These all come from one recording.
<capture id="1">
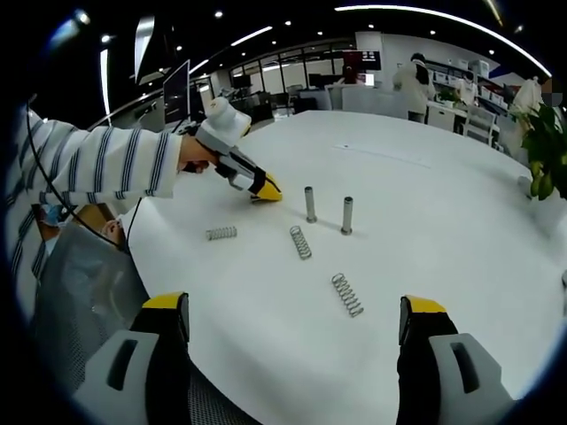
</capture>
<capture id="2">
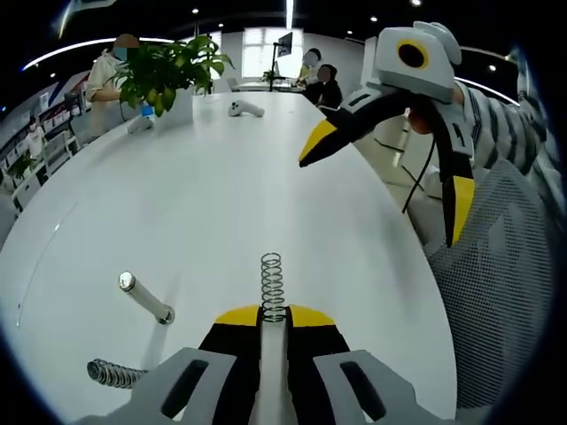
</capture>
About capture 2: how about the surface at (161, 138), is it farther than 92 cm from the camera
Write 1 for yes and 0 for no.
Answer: 0
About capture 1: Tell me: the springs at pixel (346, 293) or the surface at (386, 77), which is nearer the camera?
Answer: The springs at pixel (346, 293) are closer to the camera.
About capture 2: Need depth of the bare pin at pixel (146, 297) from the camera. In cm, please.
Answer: Roughly 8.6 cm from the viewpoint.
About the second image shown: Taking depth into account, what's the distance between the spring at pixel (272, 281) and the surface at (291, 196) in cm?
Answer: ~11.8 cm
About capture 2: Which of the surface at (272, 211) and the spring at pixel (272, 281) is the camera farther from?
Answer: the surface at (272, 211)
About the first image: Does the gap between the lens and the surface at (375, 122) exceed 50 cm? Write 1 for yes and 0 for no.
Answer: 1
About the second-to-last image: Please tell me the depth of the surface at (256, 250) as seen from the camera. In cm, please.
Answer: It's roughly 26.5 cm from the lens.
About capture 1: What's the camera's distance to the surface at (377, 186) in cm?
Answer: 34.4 cm, roughly.
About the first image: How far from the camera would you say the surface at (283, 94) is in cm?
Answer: I'd say 462.1 cm.
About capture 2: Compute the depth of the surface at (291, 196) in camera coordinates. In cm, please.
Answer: The depth is 23.1 cm.
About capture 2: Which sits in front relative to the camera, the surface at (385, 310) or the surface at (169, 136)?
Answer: the surface at (385, 310)
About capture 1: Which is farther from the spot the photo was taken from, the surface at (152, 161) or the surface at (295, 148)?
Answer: The more distant is the surface at (295, 148).
